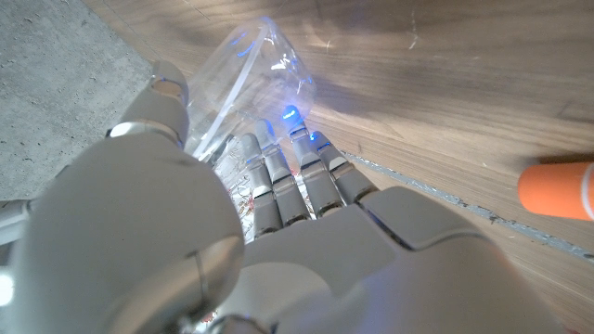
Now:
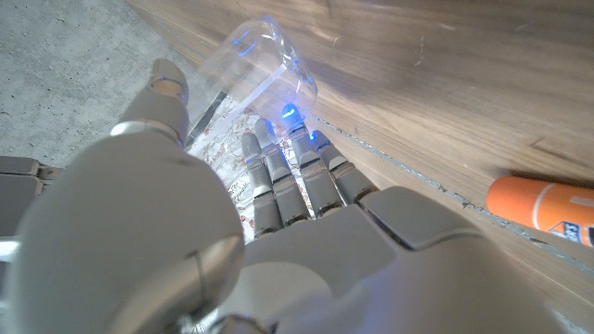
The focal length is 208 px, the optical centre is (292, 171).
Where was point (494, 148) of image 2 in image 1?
[514, 132]
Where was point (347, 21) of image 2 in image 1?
[337, 18]
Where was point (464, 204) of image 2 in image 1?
[491, 219]
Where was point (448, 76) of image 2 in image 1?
[447, 51]
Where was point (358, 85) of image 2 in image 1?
[356, 91]
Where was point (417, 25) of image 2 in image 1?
[405, 0]
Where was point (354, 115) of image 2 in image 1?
[355, 129]
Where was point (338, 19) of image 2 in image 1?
[328, 19]
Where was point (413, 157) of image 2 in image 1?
[424, 167]
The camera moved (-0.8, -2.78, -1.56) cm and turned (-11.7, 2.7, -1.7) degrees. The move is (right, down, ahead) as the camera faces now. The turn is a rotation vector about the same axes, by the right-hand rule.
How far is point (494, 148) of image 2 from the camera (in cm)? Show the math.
Match in image 1: (514, 132)
Lens distortion: small
Without the rotation = (514, 132) rotated by (11.7, -2.7, 1.7) degrees = (507, 95)
Disparity in y = 95 - 148 = -53 px
Pixels from centre = 95 - 171 = -76 px
Depth = (focal length * move down - pixels from centre * move ahead) / disparity = (208 * (-2.78) - (-76) * (-1.56)) / (-53) = (-578.24 - 118.56) / (-53) = -696.8 / (-53) = 13.1 cm
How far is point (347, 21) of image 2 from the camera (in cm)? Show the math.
Match in image 1: (337, 18)
Lens distortion: small, but non-square pixels can throw off triangulation
Depth by eye ≈ 12.6 cm
